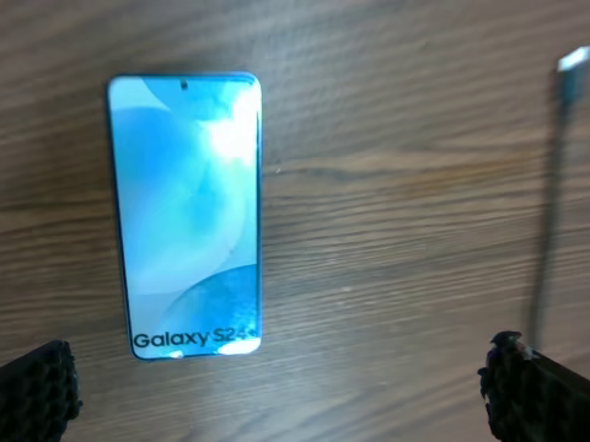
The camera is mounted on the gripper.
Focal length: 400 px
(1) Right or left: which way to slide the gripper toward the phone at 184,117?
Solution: left
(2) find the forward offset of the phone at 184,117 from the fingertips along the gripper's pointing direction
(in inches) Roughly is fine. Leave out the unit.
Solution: 5
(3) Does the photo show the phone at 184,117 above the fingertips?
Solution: yes
